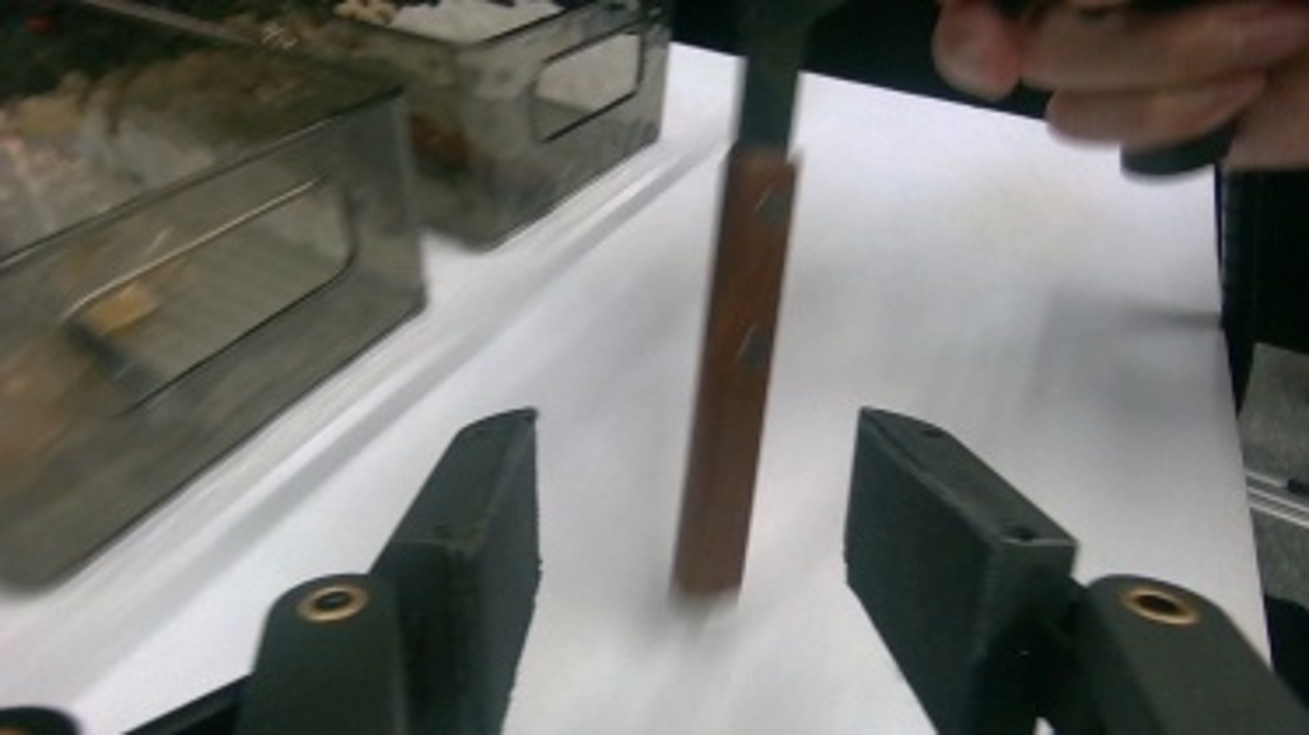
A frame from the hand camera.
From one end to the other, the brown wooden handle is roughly 9.4cm.
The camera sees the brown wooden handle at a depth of 13.7cm.
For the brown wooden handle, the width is 1.3cm.
